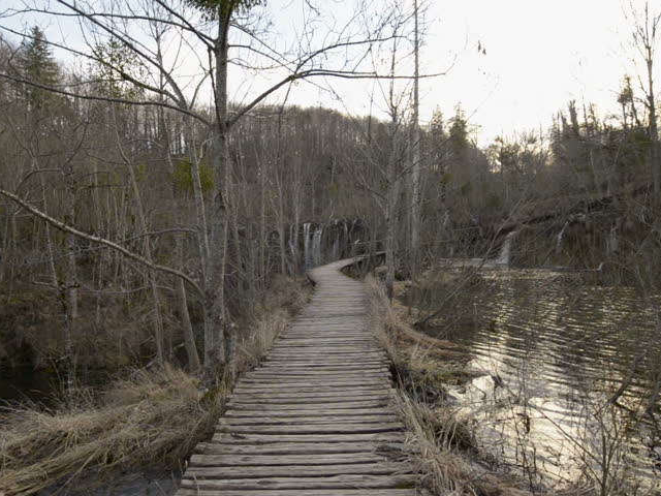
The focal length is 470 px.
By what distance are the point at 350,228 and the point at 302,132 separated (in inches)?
288

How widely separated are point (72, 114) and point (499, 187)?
95.2ft

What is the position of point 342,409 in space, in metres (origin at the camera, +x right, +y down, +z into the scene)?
(0.11, 1.55, 4.57)

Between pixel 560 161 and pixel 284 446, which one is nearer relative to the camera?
pixel 284 446

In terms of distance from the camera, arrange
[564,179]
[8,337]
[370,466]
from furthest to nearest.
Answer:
[564,179], [8,337], [370,466]

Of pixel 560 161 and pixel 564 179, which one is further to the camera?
pixel 560 161

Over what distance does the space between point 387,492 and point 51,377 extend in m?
12.2

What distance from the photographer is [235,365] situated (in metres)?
6.23

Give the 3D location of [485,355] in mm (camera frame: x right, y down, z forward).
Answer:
(2969, 2075, 9336)

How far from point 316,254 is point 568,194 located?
1349cm

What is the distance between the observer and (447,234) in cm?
1650

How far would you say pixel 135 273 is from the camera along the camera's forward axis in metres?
16.6

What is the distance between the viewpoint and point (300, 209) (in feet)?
83.2

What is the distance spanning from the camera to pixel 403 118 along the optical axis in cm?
1060

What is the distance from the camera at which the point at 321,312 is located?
33.0 feet

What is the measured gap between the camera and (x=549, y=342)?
9857 mm

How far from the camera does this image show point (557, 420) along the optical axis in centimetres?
622

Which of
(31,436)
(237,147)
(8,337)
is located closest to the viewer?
(31,436)

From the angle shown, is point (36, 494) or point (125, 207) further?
point (125, 207)

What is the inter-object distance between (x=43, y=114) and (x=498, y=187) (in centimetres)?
2934

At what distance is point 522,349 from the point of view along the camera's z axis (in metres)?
9.59

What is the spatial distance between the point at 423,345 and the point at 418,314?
2.77 metres

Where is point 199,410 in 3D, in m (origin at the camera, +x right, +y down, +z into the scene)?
(-1.29, 1.60, 4.57)
